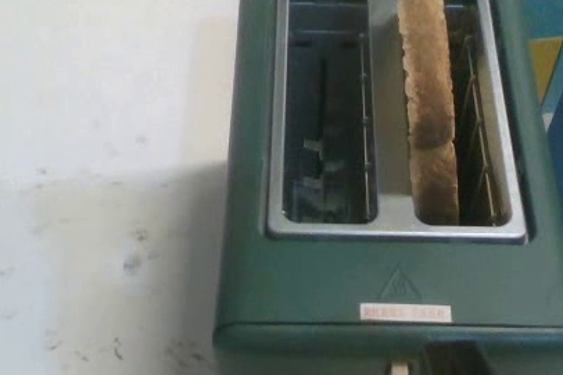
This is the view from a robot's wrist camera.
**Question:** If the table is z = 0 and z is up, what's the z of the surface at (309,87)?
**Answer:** 10.0 cm

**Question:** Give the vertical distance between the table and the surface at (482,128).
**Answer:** 15.2 cm

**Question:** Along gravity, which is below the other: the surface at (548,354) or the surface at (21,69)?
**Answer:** the surface at (21,69)

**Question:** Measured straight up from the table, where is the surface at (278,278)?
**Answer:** 16.0 cm

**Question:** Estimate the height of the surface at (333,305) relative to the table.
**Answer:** 16.0 cm

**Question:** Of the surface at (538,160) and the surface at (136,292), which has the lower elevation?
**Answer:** the surface at (136,292)

